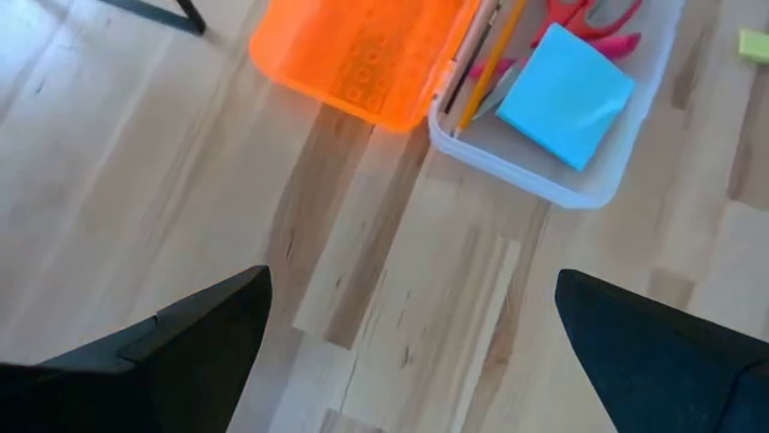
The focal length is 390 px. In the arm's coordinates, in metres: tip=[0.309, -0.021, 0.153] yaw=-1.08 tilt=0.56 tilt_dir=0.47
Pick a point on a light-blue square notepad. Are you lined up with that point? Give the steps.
Light-blue square notepad: pixel (565, 102)
Spot straight below the gripper: (400, 298)
Gap right in the picture ≈ 0.119 m
Gap up in the picture ≈ 0.136 m
Picture right, in the arm's axes = (cos(yaw), sin(yaw)) = (cos(-1.08), sin(-1.08)) = (0.471, -0.882)
Picture up, in the arm's axes = (-sin(yaw), cos(yaw)) = (0.882, 0.471)
Move = gap right · picture right + gap up · picture up = 0.119 · (0.471, -0.882) + 0.136 · (0.882, 0.471) = (0.176, -0.041) m
New position = tip + move = (0.309, -0.021) + (0.176, -0.041) = (0.485, -0.062) m
Distance to move = √(0.176² + (-0.041)²) = 0.181 m
Lined up (within 0.02 m)? 0.181 ≥ 0.02, so no
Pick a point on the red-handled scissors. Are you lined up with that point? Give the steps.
Red-handled scissors: pixel (570, 19)
Spot straight below the gripper: (400, 298)
Gap right in the picture ≈ 0.129 m
Gap up in the picture ≈ 0.204 m
Picture right, in the arm's axes = (cos(yaw), sin(yaw)) = (cos(-1.08), sin(-1.08)) = (0.471, -0.882)
Picture up, in the arm's axes = (-sin(yaw), cos(yaw)) = (0.882, 0.471)
Move = gap right · picture right + gap up · picture up = 0.129 · (0.471, -0.882) + 0.204 · (0.882, 0.471) = (0.241, -0.018) m
New position = tip + move = (0.309, -0.021) + (0.241, -0.018) = (0.550, -0.039) m
Distance to move = √(0.241² + (-0.018)²) = 0.242 m
Lined up (within 0.02 m)? 0.242 ≥ 0.02, so no
